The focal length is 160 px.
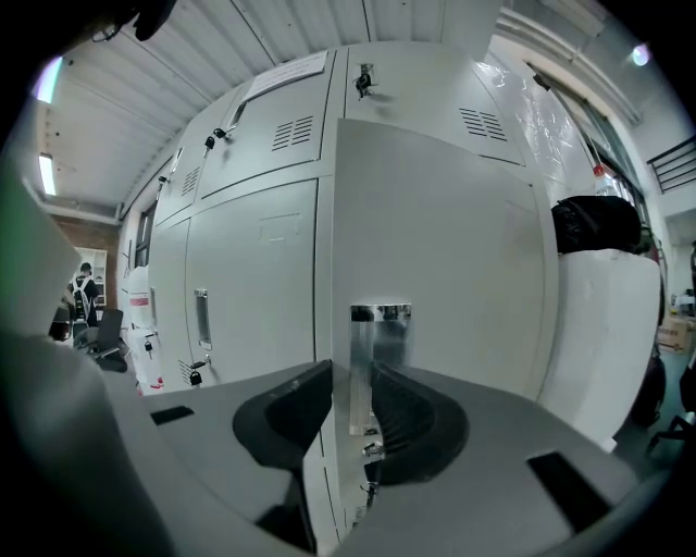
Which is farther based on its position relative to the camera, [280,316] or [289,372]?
[280,316]

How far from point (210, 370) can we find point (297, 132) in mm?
446

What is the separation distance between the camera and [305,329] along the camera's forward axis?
0.622 feet

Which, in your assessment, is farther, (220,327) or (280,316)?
(220,327)

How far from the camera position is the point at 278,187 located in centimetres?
20.0

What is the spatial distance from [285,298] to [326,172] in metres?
0.17

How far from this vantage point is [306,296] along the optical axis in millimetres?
190

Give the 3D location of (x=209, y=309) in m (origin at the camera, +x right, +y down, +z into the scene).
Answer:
(-0.242, 0.053, 0.226)

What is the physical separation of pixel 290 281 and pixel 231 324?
0.434 feet

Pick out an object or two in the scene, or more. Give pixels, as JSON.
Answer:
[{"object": "door", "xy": [435, 218]}]

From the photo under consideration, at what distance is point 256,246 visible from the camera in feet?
0.67

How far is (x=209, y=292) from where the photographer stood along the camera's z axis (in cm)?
22.6

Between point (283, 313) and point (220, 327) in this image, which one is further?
point (220, 327)

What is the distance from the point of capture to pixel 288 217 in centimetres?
19.6

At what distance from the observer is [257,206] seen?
20.7 centimetres

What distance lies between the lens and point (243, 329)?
21.0 cm

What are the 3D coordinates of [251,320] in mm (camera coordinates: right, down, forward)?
(-140, 59, 206)

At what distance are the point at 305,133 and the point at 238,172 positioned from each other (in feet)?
0.43
